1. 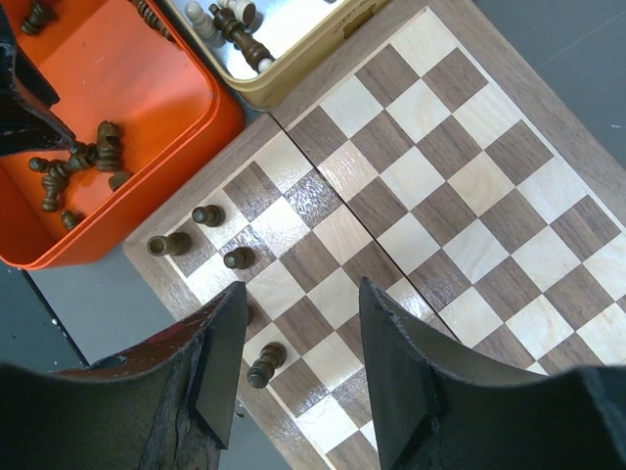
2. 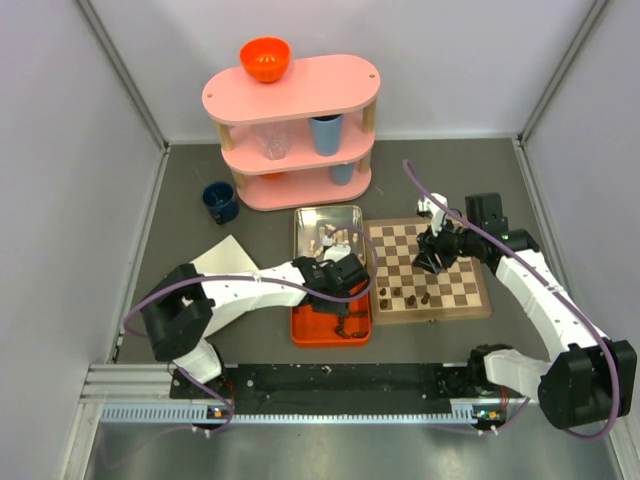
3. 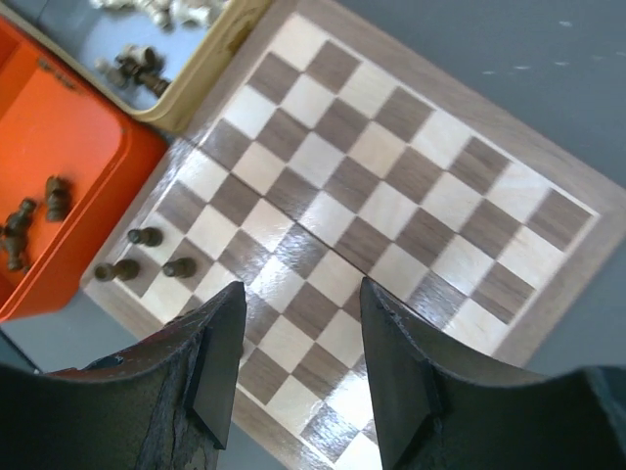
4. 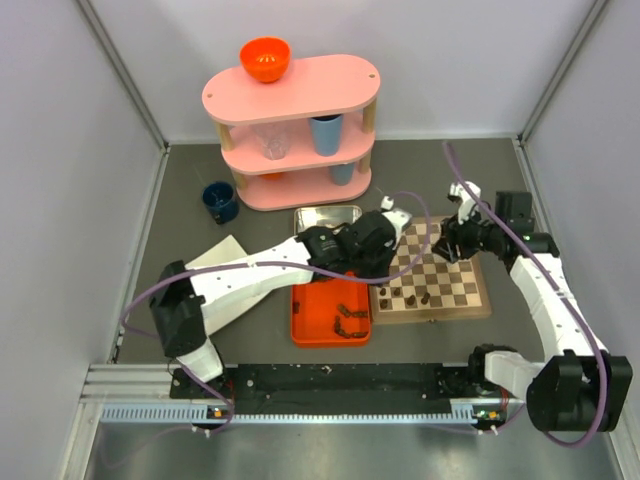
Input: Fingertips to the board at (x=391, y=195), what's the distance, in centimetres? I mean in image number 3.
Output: 13.6
